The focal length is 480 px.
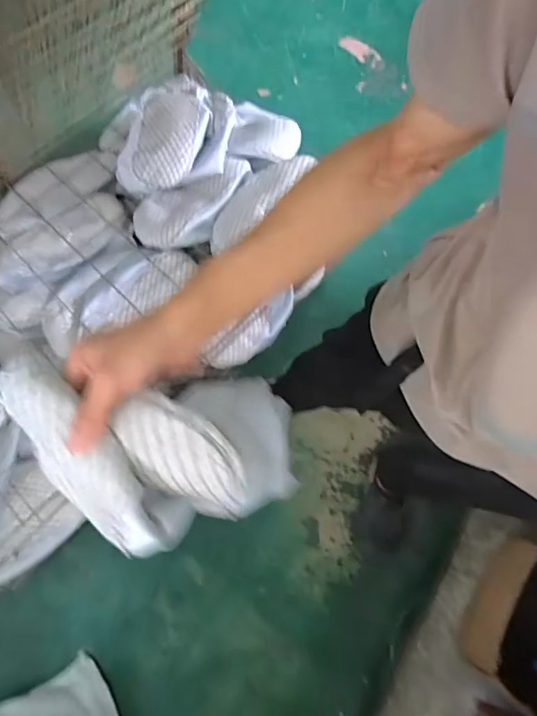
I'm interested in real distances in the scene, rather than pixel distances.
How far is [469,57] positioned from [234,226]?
0.783 m

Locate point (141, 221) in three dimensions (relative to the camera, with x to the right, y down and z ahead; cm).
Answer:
(-29.1, -31.6, 102.5)

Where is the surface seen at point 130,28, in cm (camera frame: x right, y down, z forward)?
(-28.7, -68.9, 87.3)

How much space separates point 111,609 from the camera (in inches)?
49.81

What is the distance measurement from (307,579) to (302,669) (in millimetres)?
185

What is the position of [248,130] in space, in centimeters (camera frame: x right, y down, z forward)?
(-5.0, -57.0, 110.9)

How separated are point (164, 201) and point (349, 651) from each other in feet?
3.845

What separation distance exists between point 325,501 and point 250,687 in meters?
0.454

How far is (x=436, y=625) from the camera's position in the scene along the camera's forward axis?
1.231 metres

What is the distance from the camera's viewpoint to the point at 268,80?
181.4 centimetres

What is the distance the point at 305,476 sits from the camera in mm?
1411

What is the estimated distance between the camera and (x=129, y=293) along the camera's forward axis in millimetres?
986

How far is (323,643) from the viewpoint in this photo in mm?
1316

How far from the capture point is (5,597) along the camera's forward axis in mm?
1189

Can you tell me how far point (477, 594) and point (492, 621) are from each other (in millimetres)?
79

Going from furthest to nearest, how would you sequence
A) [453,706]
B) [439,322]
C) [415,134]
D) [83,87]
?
[453,706], [83,87], [439,322], [415,134]

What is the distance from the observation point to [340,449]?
4.683 feet

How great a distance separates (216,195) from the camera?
1.058 m

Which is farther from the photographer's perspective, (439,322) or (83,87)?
(83,87)

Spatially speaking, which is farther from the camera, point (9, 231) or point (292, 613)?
point (292, 613)

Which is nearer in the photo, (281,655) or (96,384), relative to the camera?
(96,384)

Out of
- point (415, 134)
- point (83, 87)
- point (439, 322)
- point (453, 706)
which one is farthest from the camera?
point (453, 706)

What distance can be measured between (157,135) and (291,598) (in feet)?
3.914
